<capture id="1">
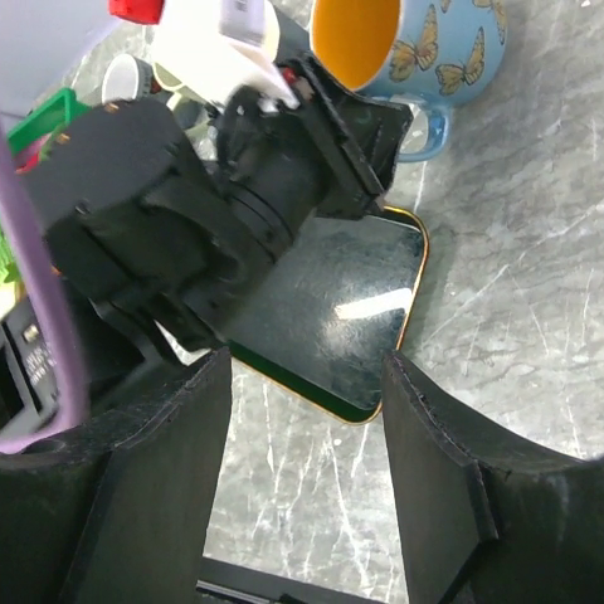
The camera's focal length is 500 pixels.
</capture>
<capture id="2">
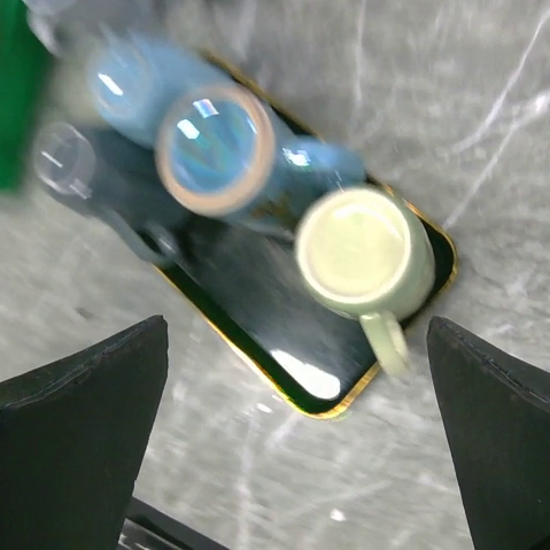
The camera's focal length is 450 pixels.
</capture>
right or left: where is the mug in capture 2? right
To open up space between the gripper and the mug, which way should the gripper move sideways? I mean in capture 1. left
